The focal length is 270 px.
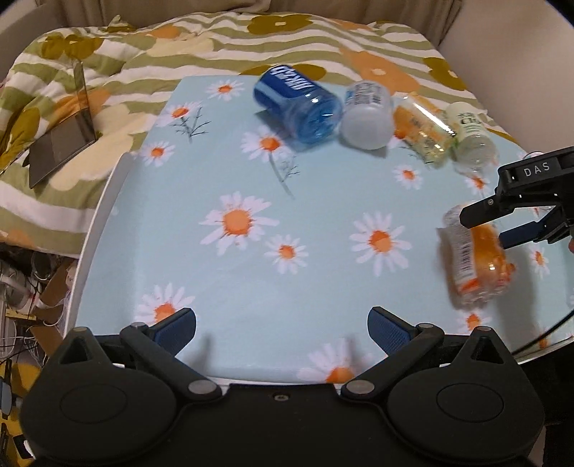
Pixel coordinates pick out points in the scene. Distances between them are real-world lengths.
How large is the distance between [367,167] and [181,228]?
20.3 cm

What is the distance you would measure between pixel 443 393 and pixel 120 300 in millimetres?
216

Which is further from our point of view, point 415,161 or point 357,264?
point 415,161

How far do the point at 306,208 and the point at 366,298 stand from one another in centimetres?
9.7

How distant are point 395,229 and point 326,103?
5.67 inches

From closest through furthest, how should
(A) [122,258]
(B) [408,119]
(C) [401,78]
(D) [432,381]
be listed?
(D) [432,381], (A) [122,258], (B) [408,119], (C) [401,78]

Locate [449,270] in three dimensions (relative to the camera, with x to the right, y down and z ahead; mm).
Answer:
(170, 22, 232)

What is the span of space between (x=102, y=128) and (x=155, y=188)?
49.9 cm

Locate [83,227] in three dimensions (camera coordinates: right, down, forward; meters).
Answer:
(-0.477, -0.051, 0.513)

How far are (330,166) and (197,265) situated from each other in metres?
0.167

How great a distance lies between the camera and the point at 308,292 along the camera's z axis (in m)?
0.213

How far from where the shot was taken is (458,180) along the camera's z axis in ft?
0.941

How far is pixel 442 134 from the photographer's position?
250 millimetres

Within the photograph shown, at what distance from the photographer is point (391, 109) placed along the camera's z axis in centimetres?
25.1

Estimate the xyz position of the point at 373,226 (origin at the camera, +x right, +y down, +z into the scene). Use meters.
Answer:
(0.088, -0.022, 0.244)

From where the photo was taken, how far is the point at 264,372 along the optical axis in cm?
18.3

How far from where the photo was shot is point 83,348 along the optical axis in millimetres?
74

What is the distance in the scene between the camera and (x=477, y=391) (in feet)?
0.159

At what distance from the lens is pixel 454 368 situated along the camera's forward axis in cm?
6.1

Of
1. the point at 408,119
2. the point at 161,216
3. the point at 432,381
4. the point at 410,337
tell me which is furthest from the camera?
the point at 408,119

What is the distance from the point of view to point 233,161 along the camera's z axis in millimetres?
262

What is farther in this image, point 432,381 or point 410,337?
point 410,337

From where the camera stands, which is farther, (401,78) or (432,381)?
(401,78)
